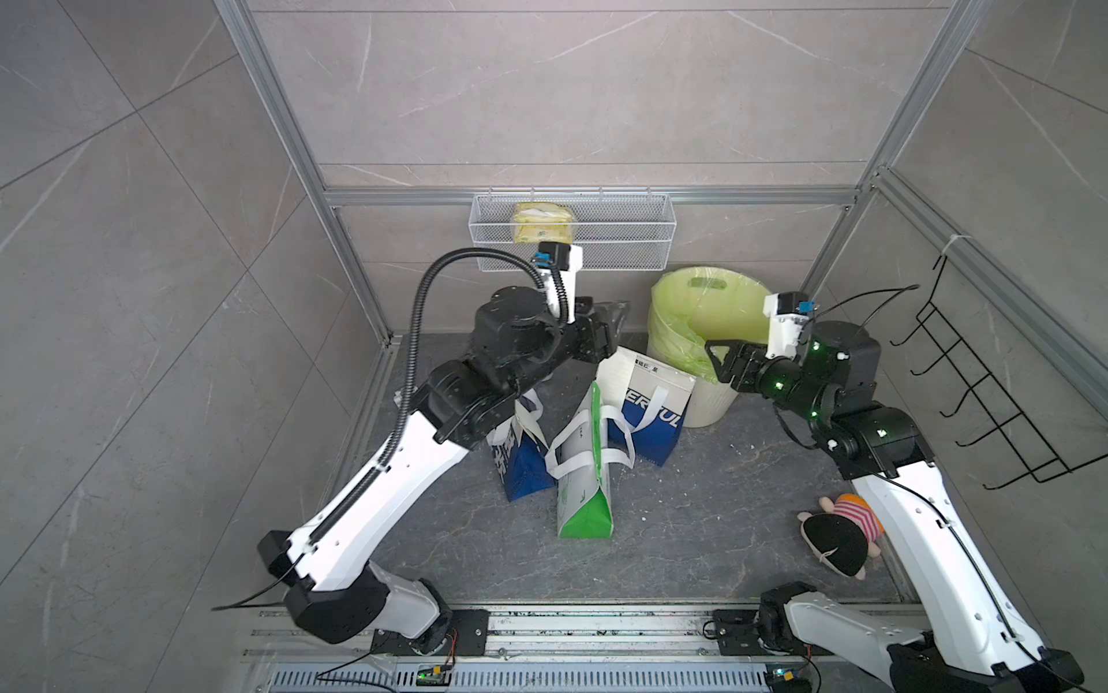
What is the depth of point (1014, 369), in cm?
65.1
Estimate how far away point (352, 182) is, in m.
0.924
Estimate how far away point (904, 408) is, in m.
0.861
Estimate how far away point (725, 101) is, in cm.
80.8
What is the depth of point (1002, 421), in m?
0.648
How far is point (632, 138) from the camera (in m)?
0.854
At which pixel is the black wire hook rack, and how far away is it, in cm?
(1001, 410), 66.4 cm
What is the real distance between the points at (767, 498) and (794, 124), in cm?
77.6
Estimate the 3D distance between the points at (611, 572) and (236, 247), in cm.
89.3
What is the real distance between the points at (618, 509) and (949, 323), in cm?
69.9
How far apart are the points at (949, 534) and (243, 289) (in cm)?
102.7
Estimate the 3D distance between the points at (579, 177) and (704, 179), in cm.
27.5
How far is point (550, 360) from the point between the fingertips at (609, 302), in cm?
15.5
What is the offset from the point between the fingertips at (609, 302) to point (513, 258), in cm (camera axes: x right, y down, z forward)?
-11.8, -2.8, -12.6
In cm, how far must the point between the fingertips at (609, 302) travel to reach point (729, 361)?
18.7
